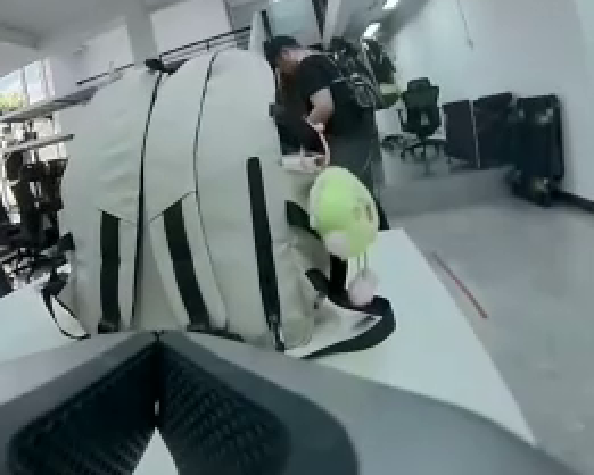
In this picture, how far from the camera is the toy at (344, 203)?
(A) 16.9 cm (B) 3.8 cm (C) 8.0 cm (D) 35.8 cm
D
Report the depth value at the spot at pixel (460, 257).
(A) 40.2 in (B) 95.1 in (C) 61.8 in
B
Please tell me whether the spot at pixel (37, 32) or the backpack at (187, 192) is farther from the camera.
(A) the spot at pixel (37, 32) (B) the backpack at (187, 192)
A
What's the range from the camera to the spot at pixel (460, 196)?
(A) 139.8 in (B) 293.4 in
A
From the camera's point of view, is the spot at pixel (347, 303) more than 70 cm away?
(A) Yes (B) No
B
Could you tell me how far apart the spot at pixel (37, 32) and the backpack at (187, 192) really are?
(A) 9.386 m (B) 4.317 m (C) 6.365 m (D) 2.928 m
B
